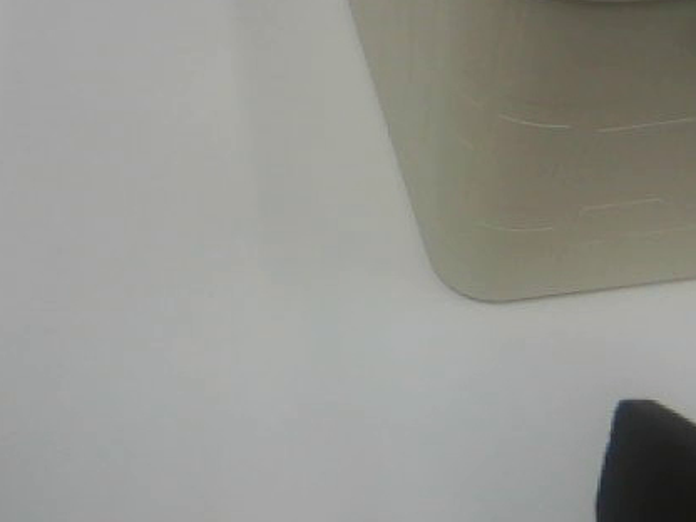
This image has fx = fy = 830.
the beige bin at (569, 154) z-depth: 0.335 m
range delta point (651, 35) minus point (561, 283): -0.133 m
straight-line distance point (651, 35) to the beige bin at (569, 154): 0.060 m
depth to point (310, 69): 0.537 m
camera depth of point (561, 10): 0.274 m
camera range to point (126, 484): 0.363 m
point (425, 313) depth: 0.424 m
